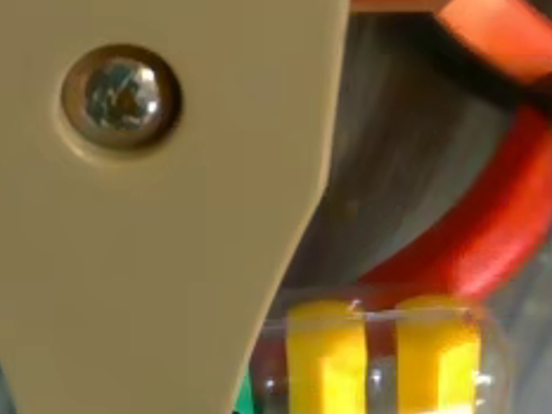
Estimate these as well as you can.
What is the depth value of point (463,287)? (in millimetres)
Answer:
about 114 mm
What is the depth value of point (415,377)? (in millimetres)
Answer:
about 104 mm
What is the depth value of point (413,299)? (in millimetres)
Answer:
about 110 mm
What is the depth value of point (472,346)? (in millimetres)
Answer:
about 106 mm
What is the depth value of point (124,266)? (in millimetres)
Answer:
about 65 mm
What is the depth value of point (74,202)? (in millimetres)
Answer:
about 61 mm
